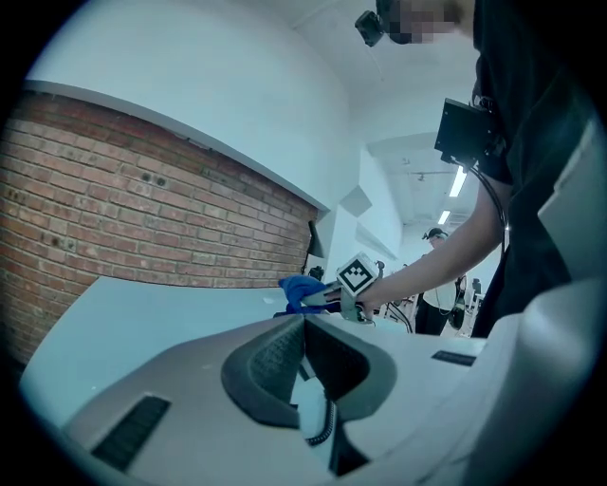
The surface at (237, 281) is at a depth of 767 mm.
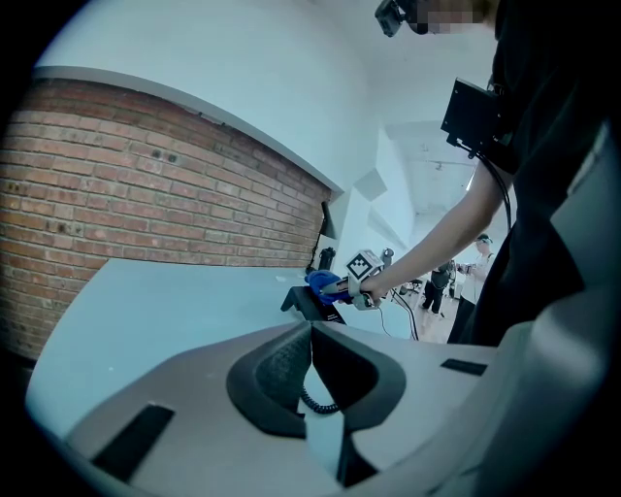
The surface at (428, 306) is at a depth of 2700 mm.
